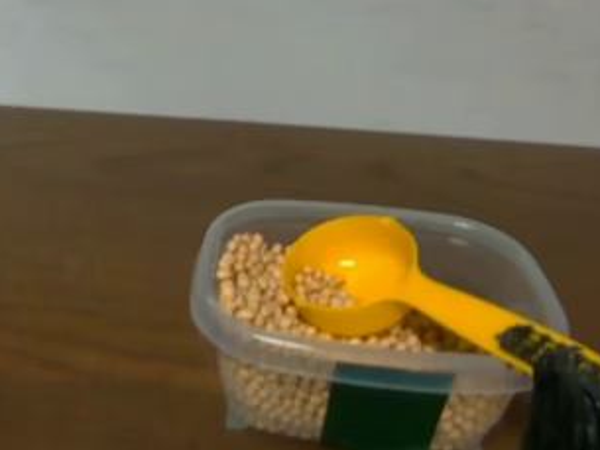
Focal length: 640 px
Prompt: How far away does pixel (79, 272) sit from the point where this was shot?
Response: 0.384 metres

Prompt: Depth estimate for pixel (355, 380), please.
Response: 0.258 metres

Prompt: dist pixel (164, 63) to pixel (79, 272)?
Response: 0.271 metres

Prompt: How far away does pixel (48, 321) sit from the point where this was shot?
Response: 0.344 metres

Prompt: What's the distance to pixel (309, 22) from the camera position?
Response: 0.576 metres

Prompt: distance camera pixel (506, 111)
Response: 0.636 metres

